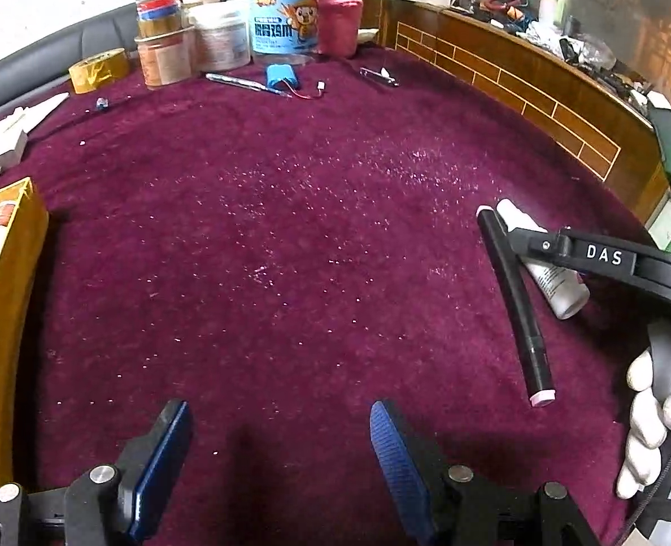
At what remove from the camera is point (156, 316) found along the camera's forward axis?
16.8cm

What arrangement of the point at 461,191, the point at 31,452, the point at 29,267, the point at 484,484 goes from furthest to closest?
the point at 461,191, the point at 29,267, the point at 31,452, the point at 484,484

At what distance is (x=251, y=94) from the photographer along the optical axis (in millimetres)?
368

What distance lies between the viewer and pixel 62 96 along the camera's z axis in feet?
1.322

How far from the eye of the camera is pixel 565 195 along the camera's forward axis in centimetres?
27.8

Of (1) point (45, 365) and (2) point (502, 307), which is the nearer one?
(1) point (45, 365)

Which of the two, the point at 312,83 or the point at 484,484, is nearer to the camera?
the point at 484,484

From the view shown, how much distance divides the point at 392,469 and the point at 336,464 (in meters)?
0.054

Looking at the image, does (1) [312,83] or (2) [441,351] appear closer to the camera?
(2) [441,351]

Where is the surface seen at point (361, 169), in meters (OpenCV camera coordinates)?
(0.023, -0.084, 0.275)

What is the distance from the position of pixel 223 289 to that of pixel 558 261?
193mm

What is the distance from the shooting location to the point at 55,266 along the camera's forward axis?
0.182m

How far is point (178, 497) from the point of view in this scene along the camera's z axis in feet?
0.368

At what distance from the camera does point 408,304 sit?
192 millimetres

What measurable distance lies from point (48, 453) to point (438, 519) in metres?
0.171

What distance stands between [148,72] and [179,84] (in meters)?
0.050

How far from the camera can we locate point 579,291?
0.182 m

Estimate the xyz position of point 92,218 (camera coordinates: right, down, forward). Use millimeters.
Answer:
(-179, -47, 215)

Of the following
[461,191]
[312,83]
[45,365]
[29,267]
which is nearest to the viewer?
[45,365]

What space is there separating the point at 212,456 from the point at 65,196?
0.258m

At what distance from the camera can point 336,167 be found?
273mm

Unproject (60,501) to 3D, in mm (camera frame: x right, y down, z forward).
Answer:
(-64, 53, 49)

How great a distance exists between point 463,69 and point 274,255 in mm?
1081
